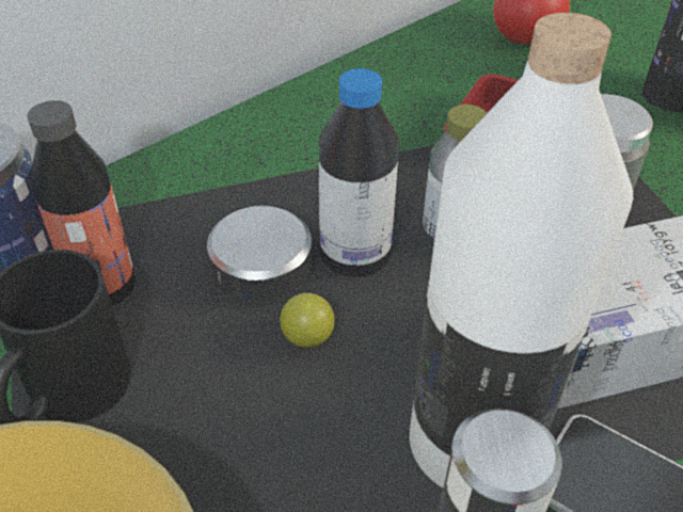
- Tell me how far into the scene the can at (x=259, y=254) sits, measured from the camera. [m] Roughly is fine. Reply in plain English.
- The camera is 0.62 meters from the can at (x=259, y=254).
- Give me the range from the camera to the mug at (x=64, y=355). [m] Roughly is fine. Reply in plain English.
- Somewhere near 0.49 meters.
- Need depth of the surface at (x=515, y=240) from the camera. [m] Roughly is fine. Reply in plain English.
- Close to 0.35 meters.
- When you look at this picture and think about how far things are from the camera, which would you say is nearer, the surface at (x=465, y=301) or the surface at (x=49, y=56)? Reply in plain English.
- The surface at (x=465, y=301), by the look of it.
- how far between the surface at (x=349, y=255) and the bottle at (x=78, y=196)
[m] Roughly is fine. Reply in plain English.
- approx 0.22 meters
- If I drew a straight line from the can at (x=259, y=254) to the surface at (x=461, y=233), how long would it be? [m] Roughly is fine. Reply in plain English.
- Somewhere around 0.28 meters.
